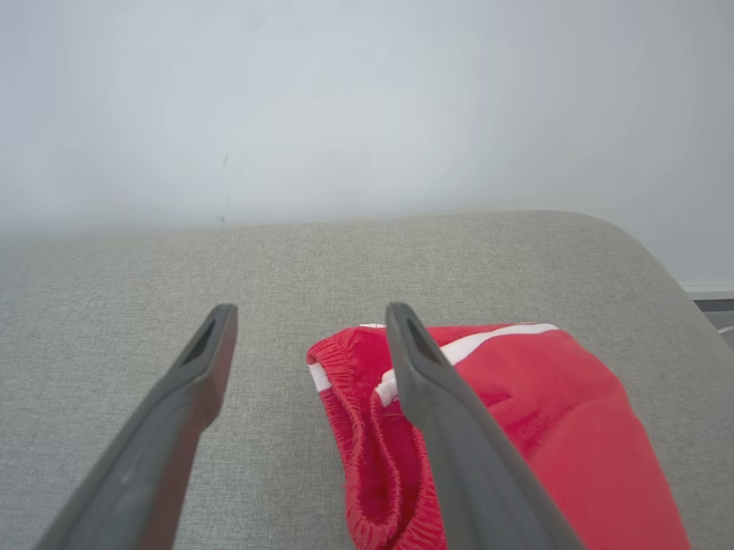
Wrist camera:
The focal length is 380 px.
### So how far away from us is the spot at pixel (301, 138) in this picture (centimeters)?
44

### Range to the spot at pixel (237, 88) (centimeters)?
40

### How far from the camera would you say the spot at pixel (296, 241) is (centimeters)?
34

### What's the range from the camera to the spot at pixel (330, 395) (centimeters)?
21

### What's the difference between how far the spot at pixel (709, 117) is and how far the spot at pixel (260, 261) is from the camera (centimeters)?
14

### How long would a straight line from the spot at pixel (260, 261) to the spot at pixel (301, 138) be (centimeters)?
20

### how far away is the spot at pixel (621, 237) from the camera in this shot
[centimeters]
39

